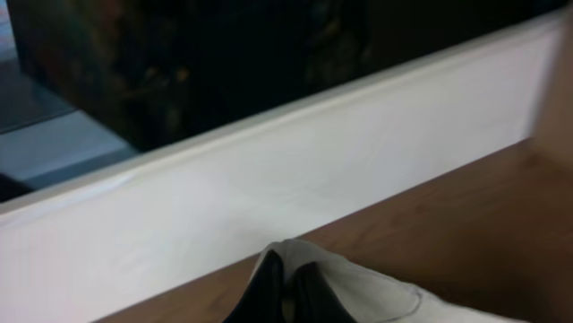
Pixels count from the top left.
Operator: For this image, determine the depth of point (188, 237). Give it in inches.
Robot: Relative to the camera, point (188, 237) sits at a depth of 28.3 inches.
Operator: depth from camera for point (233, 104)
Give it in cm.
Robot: Point (233, 104) is at a depth of 65.0 centimetres.
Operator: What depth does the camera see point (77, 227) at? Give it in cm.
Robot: In this image, the depth of point (77, 227) is roughly 61.0 centimetres.
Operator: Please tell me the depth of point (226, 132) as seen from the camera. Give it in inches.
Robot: Along the camera's viewing axis, point (226, 132) is 24.7 inches out.
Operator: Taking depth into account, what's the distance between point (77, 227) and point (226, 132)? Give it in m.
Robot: Going straight from point (77, 227) to point (226, 132) covers 0.375 metres.
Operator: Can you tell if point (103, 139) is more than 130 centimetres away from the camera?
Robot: No
